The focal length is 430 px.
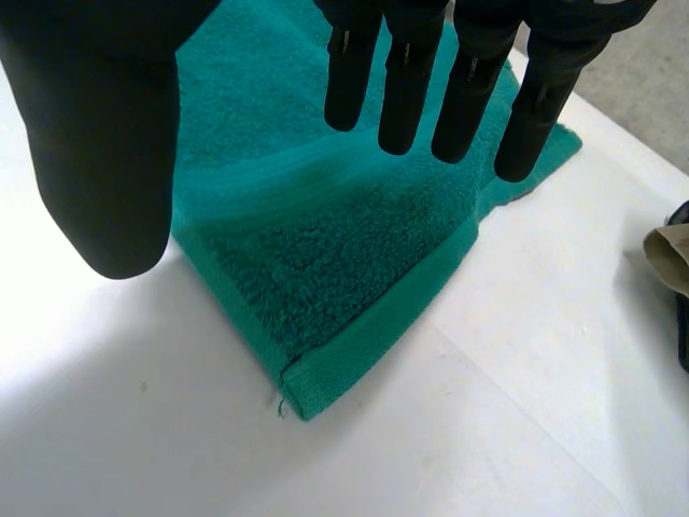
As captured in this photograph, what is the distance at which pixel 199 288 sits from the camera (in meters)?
0.150

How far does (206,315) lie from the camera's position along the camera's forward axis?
14.5cm

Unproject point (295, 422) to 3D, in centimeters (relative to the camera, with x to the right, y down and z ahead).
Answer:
(-1.4, 5.3, 13.5)

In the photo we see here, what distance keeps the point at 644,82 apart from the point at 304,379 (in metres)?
0.611

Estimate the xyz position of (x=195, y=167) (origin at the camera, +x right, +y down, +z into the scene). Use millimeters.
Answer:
(-61, -37, 177)

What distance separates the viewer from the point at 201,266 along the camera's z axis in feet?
0.499

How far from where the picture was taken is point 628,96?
546 millimetres

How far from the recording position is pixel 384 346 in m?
0.162

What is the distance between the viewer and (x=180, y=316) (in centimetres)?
14.1

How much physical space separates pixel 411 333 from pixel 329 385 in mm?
45

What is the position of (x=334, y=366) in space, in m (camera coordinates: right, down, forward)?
(-0.002, 0.039, 0.147)

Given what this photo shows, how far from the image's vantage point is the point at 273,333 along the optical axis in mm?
145

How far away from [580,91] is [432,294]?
0.542m

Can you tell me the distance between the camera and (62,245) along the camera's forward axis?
5.51 inches

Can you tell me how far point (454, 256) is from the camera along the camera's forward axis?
208mm
